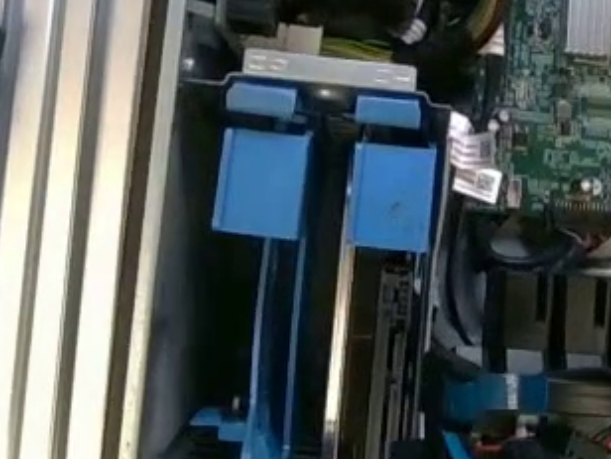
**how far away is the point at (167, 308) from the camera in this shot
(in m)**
0.199 m

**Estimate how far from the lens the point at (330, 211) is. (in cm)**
21.6 cm

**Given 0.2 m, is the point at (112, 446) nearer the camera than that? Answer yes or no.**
no

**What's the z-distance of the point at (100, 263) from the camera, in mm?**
364 mm

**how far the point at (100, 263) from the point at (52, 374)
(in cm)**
5.3 cm

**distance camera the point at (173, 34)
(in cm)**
18.4 cm

